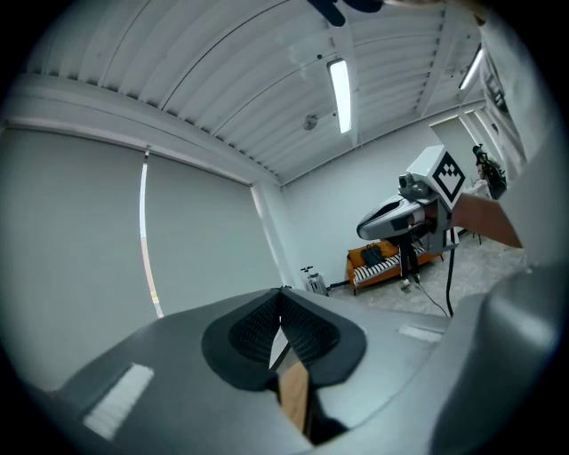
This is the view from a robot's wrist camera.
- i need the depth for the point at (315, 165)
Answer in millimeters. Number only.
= 2936
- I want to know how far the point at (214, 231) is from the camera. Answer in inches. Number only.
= 56.6
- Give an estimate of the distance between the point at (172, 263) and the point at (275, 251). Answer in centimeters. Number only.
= 160.5
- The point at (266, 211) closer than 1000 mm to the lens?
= nope
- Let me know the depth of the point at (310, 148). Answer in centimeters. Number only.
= 256.0
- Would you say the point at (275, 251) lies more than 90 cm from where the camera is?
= yep
